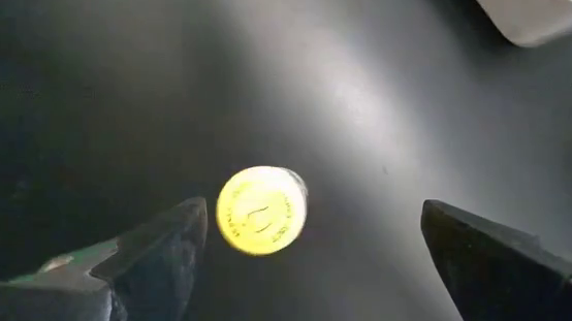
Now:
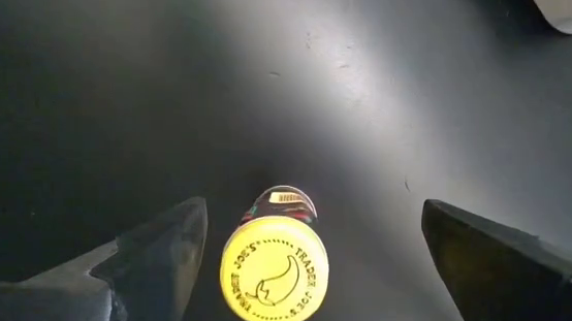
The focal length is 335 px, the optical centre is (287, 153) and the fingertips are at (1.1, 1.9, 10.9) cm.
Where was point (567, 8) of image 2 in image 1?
[515, 23]
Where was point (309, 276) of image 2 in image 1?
[287, 210]
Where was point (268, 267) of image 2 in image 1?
[255, 202]
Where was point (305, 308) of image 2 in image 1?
[282, 236]
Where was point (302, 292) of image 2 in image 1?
[280, 223]
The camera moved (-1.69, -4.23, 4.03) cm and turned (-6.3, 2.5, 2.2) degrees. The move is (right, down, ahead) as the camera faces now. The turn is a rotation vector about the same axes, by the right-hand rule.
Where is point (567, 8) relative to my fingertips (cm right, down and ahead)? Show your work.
Same point in image 1: (515, 23)
Lens distortion: small
Corrected for the turn = (515, 23) rotated by (6.3, -2.5, -2.2) degrees = (499, -26)
Shift in x = 499 - 567 = -68 px
Pixels from centre = 499 - 287 = 212 px
Depth = (focal length * move right - pixels from centre * move ahead) / shift = (335 * (-1.69) - 212 * 4.03) / (-68) = (-566.15 - 854.36) / (-68) = -1420.51 / (-68) = 20.9 cm
Right of the camera ~ 17.7 cm
Down from the camera ~ -9.2 cm
From the fingertips = (right, down, depth) - fingertips = (17.7, -9.2, 20.9) - (1.1, 1.9, 10.9) = (16.6, -11.1, 10.0) cm
Would closing now pinch that exact spot? no
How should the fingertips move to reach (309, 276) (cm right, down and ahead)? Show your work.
Same point in image 1: (287, 210)
Lens distortion: small
Corrected for the turn = (287, 210) rotated by (6.3, -2.5, -2.2) degrees = (274, 173)
Shift in y = 173 - 276 = -103 px
Pixels from centre = 173 - 153 = 20 px
Depth = (focal length * move down - pixels from centre * move ahead) / shift = (335 * (-4.23) - 20 * 4.03) / (-103) = (-1417.05 - 80.6) / (-103) = -1497.65 / (-103) = 14.5 cm
Right of the camera = (x - centre x) * depth / focal length = (309 - 287) * 14.5 / 335 = 1.0 cm
Down from the camera = (y - centre y) * depth / focal length = (276 - 153) * 14.5 / 335 = 5.3 cm
From the fingertips = (right, down, depth) - fingertips = (1.0, 5.3, 14.5) - (1.1, 1.9, 10.9) = (-0.1, 3.4, 3.6) cm
Would closing now pinch that exact spot? no
